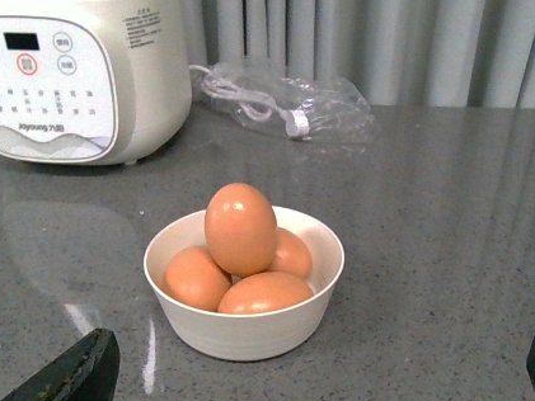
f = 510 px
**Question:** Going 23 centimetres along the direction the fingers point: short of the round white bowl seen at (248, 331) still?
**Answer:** No

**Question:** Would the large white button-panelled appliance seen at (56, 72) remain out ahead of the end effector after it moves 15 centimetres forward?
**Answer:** Yes

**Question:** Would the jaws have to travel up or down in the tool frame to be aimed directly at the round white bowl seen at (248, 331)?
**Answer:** Down

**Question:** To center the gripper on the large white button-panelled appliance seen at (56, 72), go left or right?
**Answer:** Left

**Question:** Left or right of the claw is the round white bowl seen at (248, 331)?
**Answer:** Left

